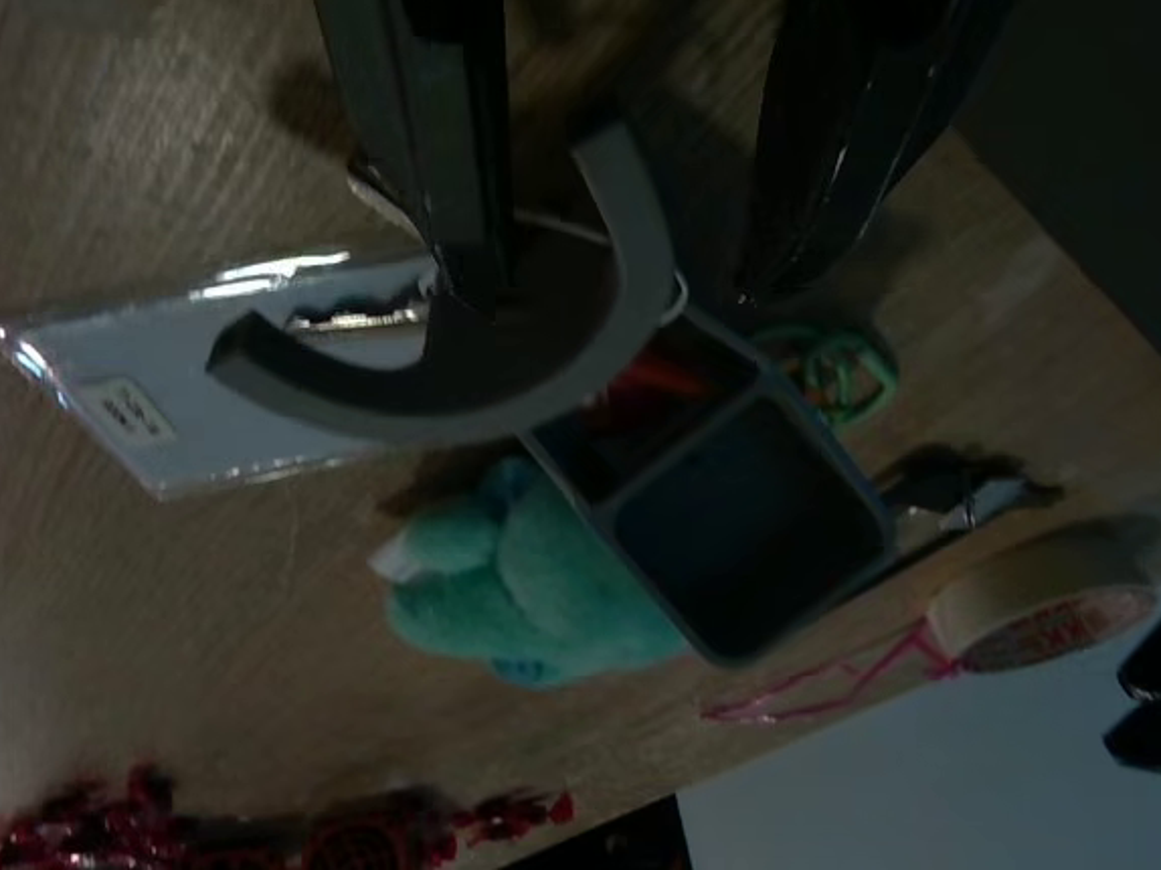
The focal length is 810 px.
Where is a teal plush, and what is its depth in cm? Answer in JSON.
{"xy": [516, 591], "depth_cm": 18.7}
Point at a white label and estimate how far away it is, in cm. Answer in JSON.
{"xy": [118, 403], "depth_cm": 16.4}
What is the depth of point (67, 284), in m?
0.140
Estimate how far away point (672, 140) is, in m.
0.137
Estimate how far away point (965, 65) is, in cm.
7.0
